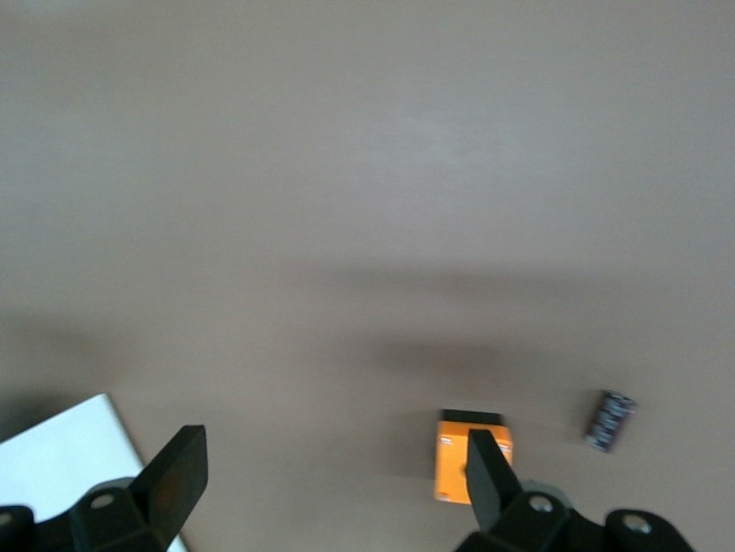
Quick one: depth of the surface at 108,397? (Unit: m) Approximately 0.598 metres
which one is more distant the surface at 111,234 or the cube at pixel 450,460 The surface at 111,234
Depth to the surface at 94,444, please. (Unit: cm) Approximately 56.4 centimetres
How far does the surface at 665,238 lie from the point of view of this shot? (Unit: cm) Approximately 45.2 centimetres
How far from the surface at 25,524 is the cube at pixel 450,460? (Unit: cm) Approximately 42.0 centimetres
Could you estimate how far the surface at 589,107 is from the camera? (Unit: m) Approximately 0.444 metres
